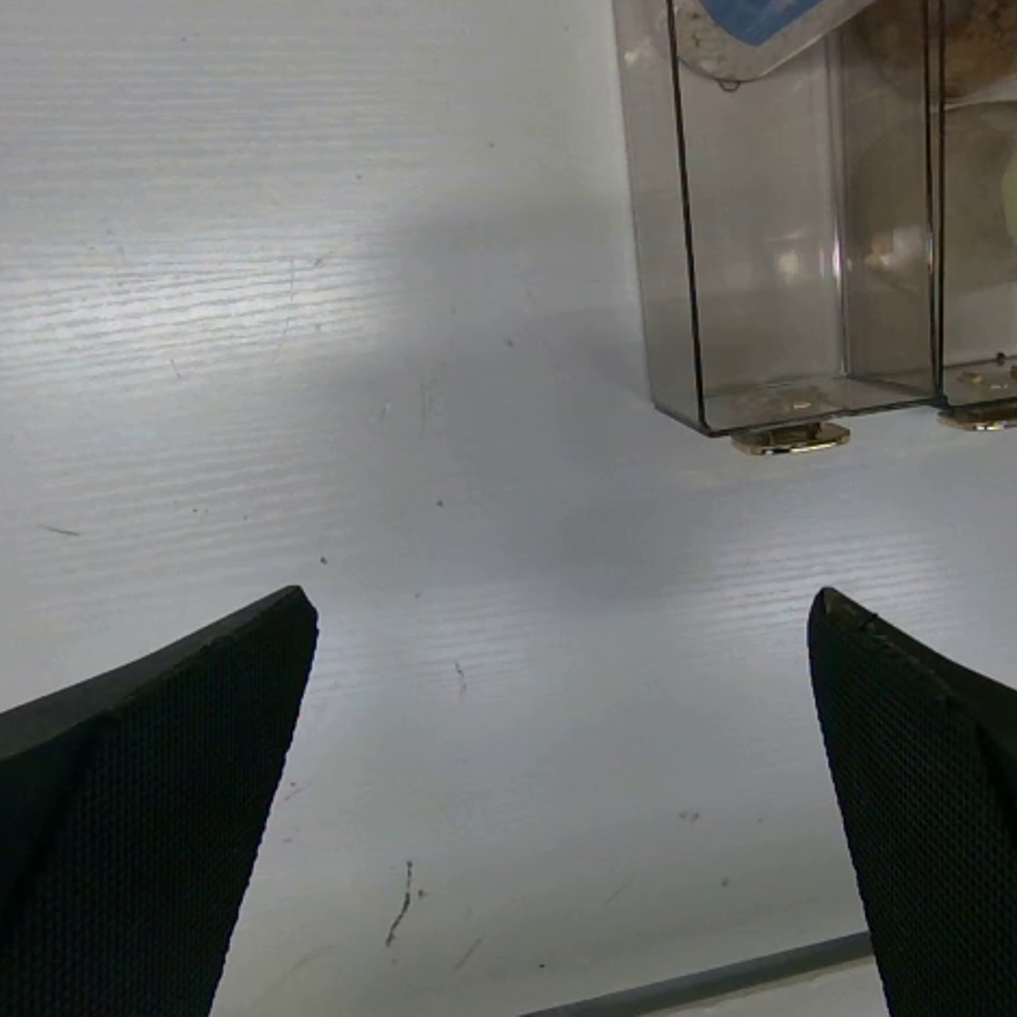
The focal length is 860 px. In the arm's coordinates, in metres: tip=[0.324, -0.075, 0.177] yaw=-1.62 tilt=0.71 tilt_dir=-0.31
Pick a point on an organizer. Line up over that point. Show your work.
Organizer: pixel (779, 324)
Where the gripper would land: (477, 460)
Gap right in the picture: about 0.114 m
Gap up in the picture: about 0.049 m
Picture right, in the arm's axes = (cos(yaw), sin(yaw)) = (cos(-1.62), sin(-1.62)) = (-0.049, -0.999)
Picture up, in the arm's axes = (-sin(yaw), cos(yaw)) = (0.999, -0.049)
Move = gap right * picture right + gap up * picture up = 0.114 * (-0.049, -0.999) + 0.049 * (0.999, -0.049) = (0.043, -0.116) m
Goal = tip + move = (0.324, -0.075) + (0.043, -0.116) = (0.367, -0.191) m
Length of the move = sqrt(0.043^2 + (-0.116)^2) = 0.124 m
Lined up already (within 0.02 m)? 0.124 >= 0.02, so no
